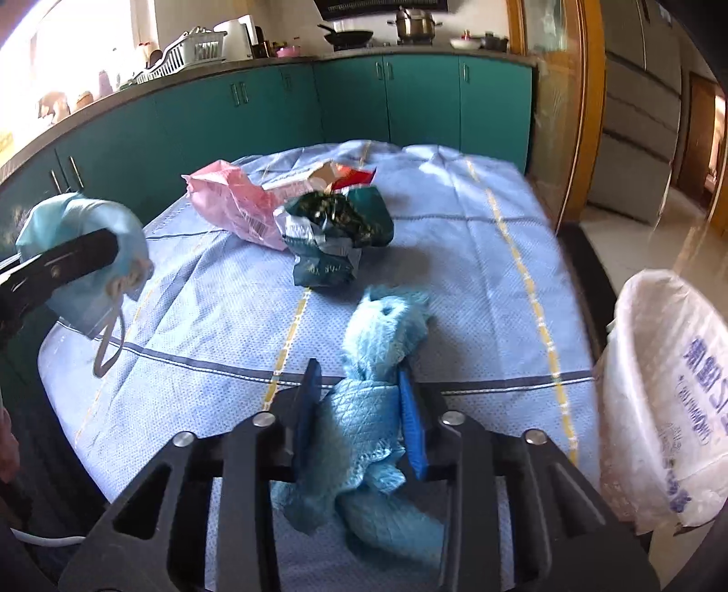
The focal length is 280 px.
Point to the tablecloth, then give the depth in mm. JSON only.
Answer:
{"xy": [477, 273], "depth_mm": 192}

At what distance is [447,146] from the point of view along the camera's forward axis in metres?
1.454

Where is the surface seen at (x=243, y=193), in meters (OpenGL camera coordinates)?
(-0.086, 0.074, -0.182)

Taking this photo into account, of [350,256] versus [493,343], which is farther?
[350,256]

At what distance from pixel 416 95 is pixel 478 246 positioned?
5.048ft

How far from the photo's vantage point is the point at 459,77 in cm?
112.1

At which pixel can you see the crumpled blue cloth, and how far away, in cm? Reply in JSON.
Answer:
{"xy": [364, 410], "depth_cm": 9.7}

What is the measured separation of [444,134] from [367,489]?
5.698 feet

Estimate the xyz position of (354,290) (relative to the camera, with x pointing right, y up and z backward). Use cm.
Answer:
(-0.5, 0.3, -19.0)

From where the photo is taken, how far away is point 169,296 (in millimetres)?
210

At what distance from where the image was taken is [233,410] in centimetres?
13.4

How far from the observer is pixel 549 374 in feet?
0.420

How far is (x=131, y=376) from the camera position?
5.94 inches

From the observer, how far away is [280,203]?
0.642 ft

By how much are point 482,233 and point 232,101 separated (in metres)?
1.080

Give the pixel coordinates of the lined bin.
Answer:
[660,387]

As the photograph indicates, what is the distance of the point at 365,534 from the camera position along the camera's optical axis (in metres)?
0.069

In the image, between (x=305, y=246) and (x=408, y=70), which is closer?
(x=305, y=246)

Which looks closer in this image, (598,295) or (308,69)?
(598,295)

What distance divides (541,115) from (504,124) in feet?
0.808
